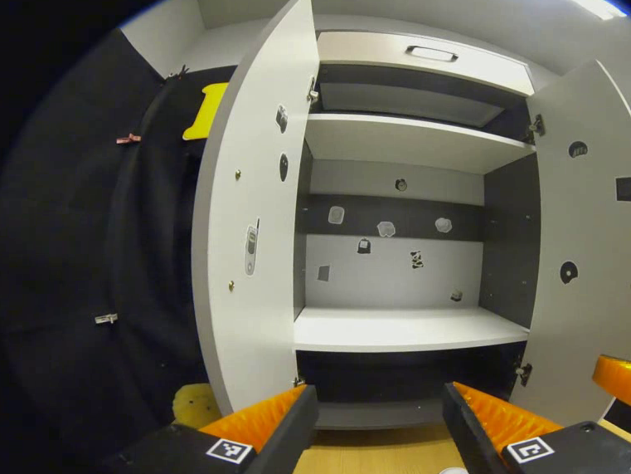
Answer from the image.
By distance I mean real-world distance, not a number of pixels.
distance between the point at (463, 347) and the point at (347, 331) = 8.4 in
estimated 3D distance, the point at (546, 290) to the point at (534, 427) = 16.6 in
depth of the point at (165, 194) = 32.8 in
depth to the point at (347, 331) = 17.5 in
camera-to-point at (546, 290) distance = 12.9 in
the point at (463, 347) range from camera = 14.2 in
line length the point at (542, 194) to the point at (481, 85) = 13.3 in
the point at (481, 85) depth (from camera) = 17.3 in
